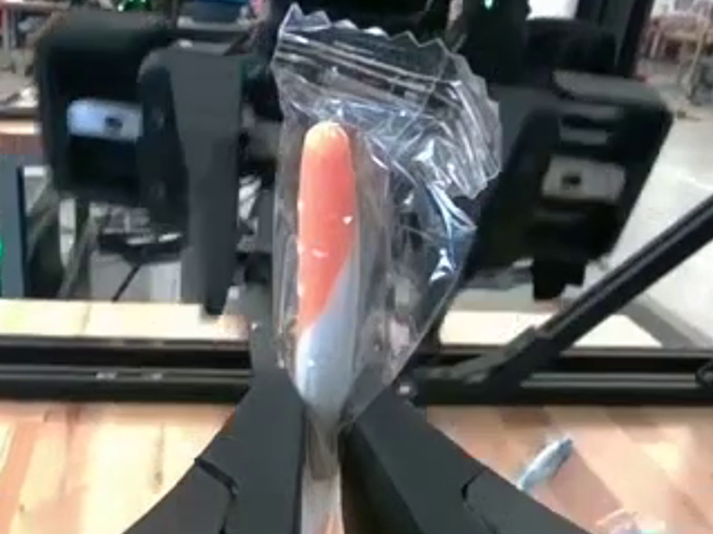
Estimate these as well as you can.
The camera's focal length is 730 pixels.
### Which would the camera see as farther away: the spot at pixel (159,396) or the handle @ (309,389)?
the spot at pixel (159,396)

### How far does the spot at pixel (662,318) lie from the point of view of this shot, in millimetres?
approximately 3147 mm

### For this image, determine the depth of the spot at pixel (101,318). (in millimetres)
approximately 658 mm

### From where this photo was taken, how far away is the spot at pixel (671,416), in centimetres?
approximately 63.7 cm

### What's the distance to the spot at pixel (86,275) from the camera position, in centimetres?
approximately 241.3 cm

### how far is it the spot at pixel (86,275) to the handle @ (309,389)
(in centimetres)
approximately 249.4 cm

